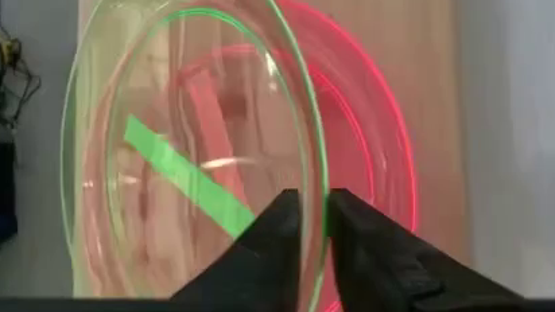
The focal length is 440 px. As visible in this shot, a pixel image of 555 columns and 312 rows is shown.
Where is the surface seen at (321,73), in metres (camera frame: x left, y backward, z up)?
(-0.015, -0.150, 0.029)

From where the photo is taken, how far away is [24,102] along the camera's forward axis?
6.691ft

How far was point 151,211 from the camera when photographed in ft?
0.58

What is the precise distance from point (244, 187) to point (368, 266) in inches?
3.41

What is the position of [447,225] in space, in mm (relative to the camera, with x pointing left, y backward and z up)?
(-51, -132, -21)

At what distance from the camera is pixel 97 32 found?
0.672ft

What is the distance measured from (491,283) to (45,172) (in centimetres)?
215.7

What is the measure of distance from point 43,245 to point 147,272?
2039 millimetres

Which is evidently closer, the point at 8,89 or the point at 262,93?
the point at 262,93

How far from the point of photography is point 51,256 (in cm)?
190.2

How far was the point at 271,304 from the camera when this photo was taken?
0.185ft

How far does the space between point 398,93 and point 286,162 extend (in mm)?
44

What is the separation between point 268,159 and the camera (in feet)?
0.51

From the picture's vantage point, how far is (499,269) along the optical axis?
0.839ft

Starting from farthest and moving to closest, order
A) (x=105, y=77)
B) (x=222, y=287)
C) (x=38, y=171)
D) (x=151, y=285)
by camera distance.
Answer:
(x=38, y=171), (x=105, y=77), (x=151, y=285), (x=222, y=287)

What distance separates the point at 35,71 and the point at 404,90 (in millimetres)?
2219

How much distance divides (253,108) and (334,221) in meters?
0.07

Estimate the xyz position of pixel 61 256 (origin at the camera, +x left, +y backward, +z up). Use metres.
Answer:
(0.920, -1.866, -0.426)

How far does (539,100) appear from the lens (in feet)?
0.80

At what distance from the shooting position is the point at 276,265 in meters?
0.07

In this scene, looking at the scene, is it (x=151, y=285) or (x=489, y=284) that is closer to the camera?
(x=489, y=284)

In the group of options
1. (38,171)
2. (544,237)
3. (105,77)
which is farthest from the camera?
(38,171)

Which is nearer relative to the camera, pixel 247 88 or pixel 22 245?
pixel 247 88
